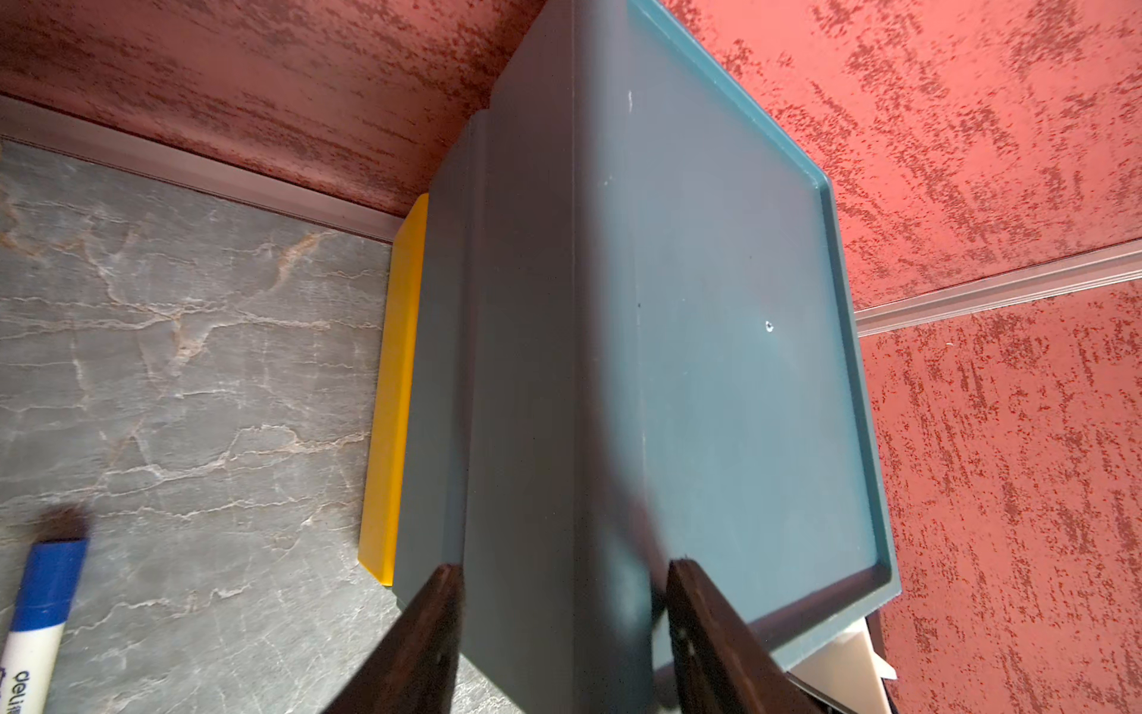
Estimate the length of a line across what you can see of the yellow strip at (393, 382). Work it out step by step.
True span ~ 19.8 cm
Edge pixels: (374, 576), (410, 210)
Apparent span = sqrt((410 - 374)**2 + (576 - 210)**2) = 368 px
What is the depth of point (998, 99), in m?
0.23
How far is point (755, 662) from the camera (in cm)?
6.4
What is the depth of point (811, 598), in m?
0.14
